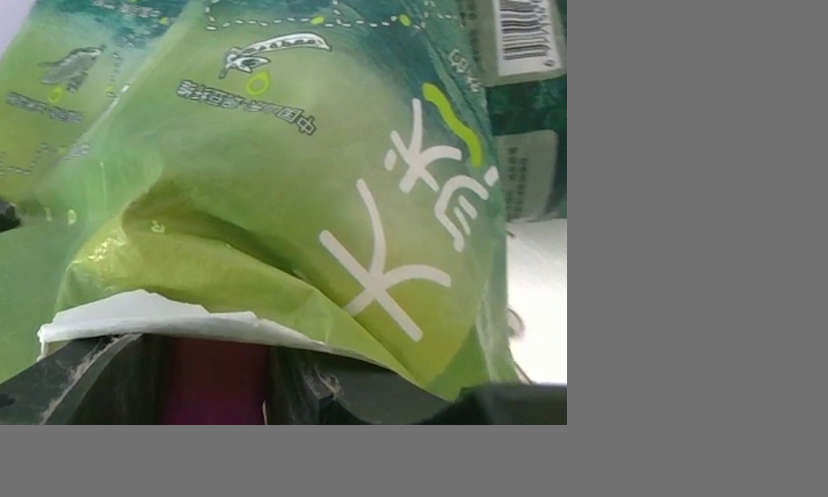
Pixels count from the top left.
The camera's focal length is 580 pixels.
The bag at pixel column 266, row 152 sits 110 millimeters from the camera.
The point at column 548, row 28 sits 177 millimeters from the camera.
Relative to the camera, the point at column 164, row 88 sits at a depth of 121 millimeters.
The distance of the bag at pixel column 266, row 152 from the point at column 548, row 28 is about 113 millimeters.
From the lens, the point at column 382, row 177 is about 118 millimeters away.
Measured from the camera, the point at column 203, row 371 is 99 millimeters away.
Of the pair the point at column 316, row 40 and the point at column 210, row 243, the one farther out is the point at column 316, row 40.
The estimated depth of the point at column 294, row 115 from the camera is 115 millimeters.
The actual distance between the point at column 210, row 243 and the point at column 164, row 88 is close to 38 millimeters.
